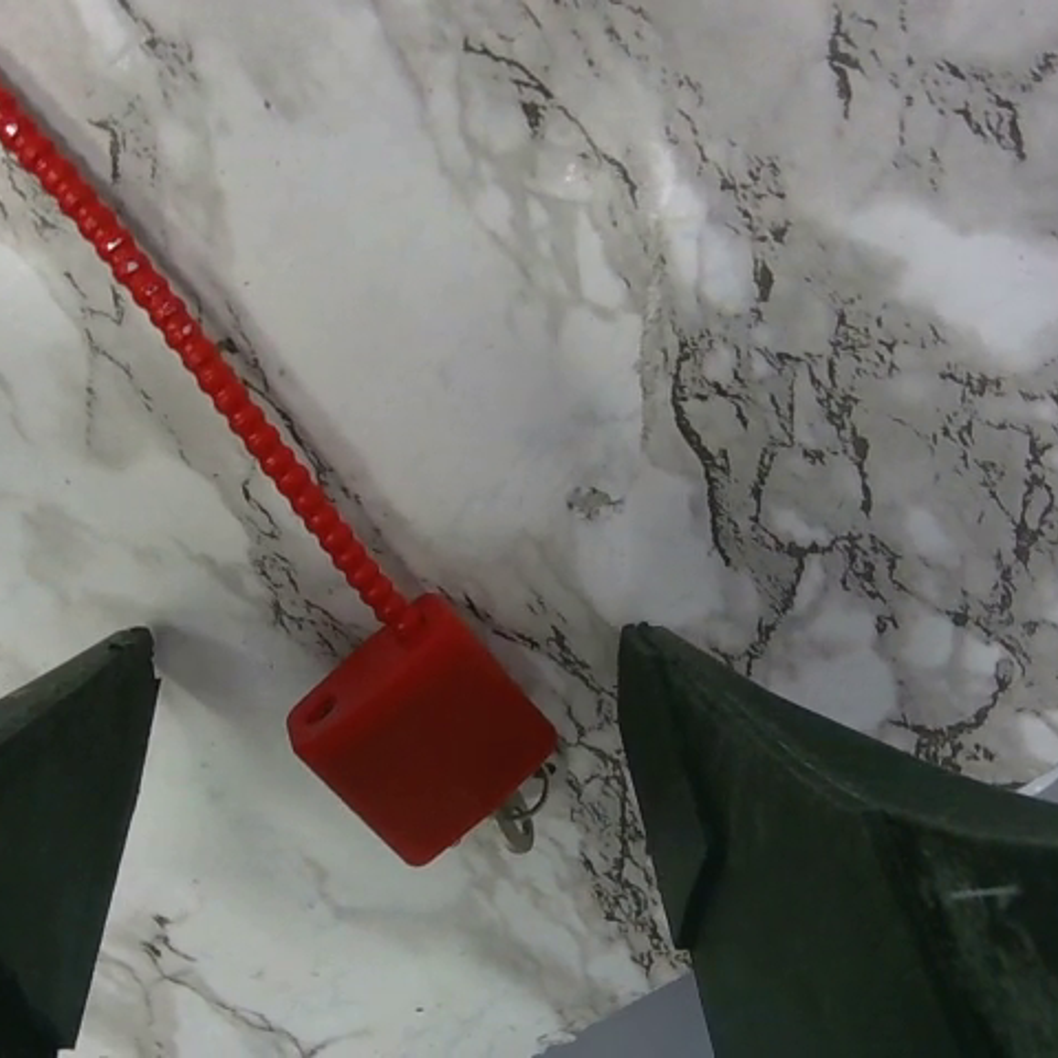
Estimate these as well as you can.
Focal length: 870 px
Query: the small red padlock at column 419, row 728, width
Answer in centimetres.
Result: 3.3 centimetres
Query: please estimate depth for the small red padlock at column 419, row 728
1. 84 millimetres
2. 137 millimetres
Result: 2
